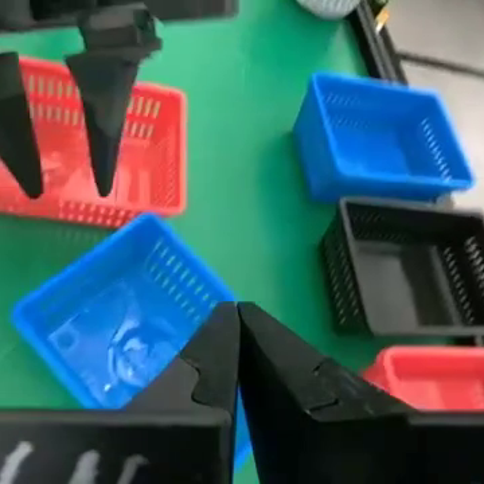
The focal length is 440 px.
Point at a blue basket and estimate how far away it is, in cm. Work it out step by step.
Location: (377, 143)
Edge pixels: (295, 138), (453, 134)
Apparent span = sqrt((453 - 295)^2 + (138 - 134)^2) = 158 px
Physical span: about 15.1 cm
Depth = focal length * physical span / apparent span = 440 * 15.1 / 158 = 42.1 cm
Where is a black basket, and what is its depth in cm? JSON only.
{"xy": [416, 276], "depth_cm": 40.3}
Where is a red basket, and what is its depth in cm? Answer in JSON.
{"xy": [151, 167], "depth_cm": 36.2}
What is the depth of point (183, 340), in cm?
31.8
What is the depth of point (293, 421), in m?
0.064
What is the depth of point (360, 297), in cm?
31.1
